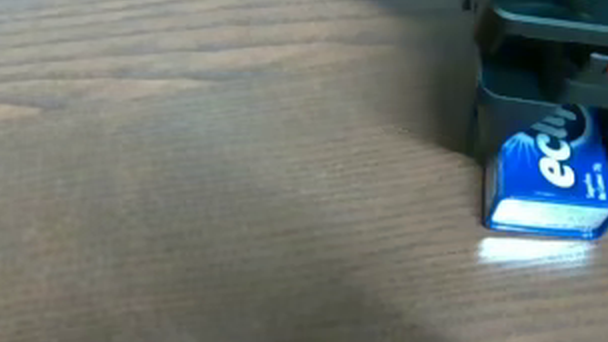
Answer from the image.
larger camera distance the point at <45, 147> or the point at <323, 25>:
the point at <323, 25>
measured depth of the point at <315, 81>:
0.284m
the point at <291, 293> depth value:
0.222m
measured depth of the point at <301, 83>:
0.283m
